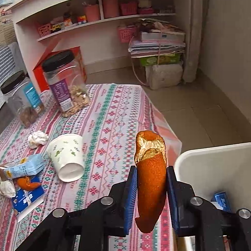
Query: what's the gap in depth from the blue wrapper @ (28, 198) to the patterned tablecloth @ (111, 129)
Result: 115 millimeters
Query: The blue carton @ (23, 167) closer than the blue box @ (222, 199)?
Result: yes
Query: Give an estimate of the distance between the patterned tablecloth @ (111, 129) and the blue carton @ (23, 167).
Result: 220 millimeters
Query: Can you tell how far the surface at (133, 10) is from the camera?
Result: 858 millimeters
